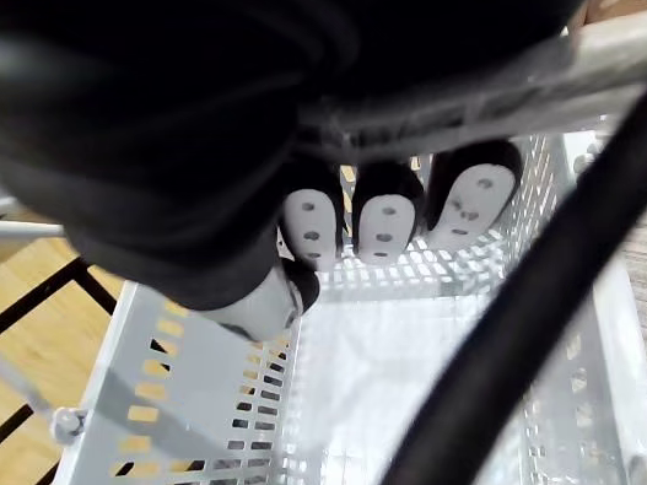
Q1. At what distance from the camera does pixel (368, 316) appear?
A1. Estimated at 36.9 centimetres.

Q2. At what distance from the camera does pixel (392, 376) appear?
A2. Estimated at 33.1 centimetres.

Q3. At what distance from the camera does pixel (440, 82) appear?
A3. Estimated at 6.7 centimetres.

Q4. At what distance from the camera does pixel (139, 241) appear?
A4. Estimated at 6.3 centimetres.

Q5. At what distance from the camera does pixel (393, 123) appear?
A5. Estimated at 7.2 centimetres.

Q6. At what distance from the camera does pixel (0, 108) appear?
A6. Estimated at 4.6 centimetres.

